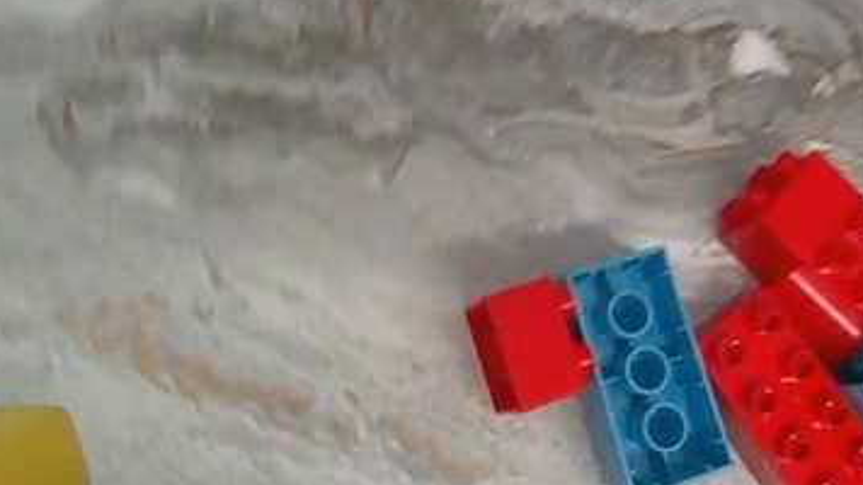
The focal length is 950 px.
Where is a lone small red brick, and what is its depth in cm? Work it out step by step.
Location: (529, 347)
Edges: (511, 286), (550, 403)
Apparent size = √((550 - 511)² + (403 - 286)²) = 123 px
Physical size ≈ 3.2 cm
Distance = focal length × physical size / apparent size = 950 × 3.2 / 123 = 24.7 cm
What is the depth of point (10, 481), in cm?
8.2
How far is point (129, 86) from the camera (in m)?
0.276
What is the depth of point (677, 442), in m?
0.260
